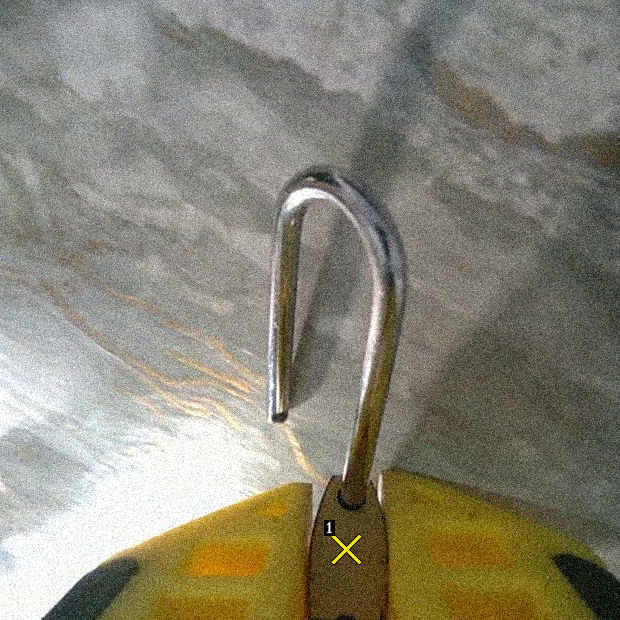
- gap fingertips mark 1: 0.6 in
